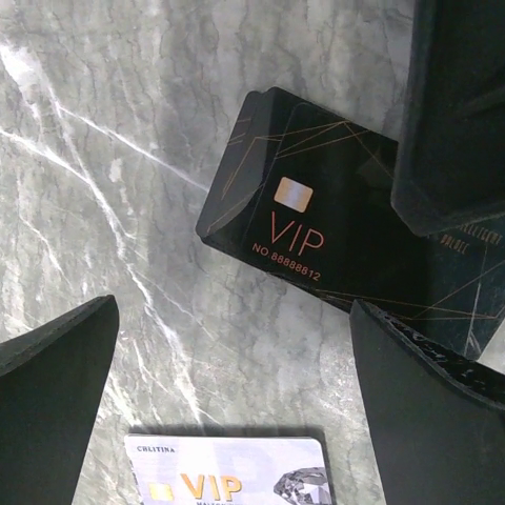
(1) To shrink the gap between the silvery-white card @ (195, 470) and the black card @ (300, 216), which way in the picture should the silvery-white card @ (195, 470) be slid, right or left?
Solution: right
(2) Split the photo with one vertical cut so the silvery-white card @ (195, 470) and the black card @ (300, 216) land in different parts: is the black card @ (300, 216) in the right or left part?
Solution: right
